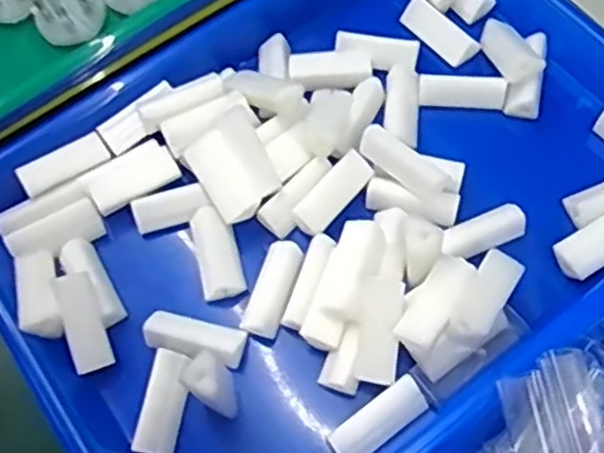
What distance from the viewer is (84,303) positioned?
0.340m

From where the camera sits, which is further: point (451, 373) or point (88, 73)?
point (88, 73)

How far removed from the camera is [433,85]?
38.7cm

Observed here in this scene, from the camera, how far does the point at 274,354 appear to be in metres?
0.350

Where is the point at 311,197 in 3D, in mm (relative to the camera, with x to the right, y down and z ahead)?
(5, -15, 358)

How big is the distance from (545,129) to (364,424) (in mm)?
186

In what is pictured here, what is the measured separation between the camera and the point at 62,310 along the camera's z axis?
33.5cm

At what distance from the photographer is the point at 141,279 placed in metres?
0.375

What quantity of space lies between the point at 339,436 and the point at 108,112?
0.678 feet

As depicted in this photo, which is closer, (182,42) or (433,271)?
(433,271)

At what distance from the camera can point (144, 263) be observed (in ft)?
1.238

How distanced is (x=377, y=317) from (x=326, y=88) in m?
0.136

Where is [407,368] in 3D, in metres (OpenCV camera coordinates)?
(0.047, 0.063, 0.320)

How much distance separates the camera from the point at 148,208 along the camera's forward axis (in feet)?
1.220

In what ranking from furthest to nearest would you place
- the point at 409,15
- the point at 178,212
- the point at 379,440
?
1. the point at 409,15
2. the point at 178,212
3. the point at 379,440

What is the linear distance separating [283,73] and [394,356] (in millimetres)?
164

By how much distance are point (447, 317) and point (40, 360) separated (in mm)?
185

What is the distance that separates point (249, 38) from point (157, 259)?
0.137 meters

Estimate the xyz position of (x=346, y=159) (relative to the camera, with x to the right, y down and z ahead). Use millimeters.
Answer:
(22, -34, 363)

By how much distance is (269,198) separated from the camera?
36.2 centimetres

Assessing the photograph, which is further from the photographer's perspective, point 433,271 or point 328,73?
point 328,73

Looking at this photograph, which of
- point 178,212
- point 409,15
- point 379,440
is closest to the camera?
point 379,440

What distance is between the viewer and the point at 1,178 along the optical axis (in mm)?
371
